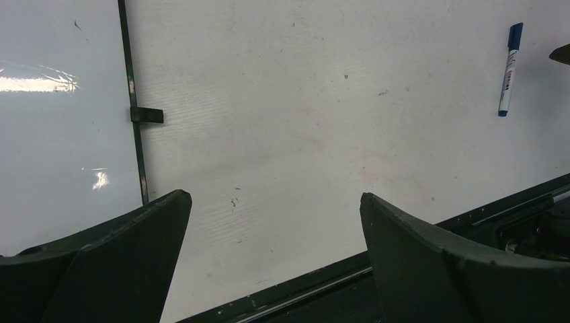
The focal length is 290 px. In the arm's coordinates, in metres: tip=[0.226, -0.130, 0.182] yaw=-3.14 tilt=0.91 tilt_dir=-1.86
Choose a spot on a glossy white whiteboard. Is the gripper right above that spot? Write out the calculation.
Glossy white whiteboard: at (70, 186)
Spot straight below the gripper: (225, 176)
Error right in the picture ≈ -0.143 m
Error up in the picture ≈ -0.007 m
Picture right, in the arm's axes = (cos(yaw), sin(yaw)) = (cos(-3.14), sin(-3.14)) = (-1.000, -0.002)
Picture up, in the arm's axes = (-sin(yaw), cos(yaw)) = (0.002, -1.000)
Move = error right × picture right + error up × picture up = -0.143 × (-1.000, -0.002) + (-0.007) × (0.002, -1.000) = (0.143, 0.007) m
New position = tip + move = (0.226, -0.130) + (0.143, 0.007) = (0.369, -0.123) m
Distance to move = √(0.143² + 0.007²) = 0.143 m
Lined up (within 0.02 m)? 0.143 ≥ 0.02, so no
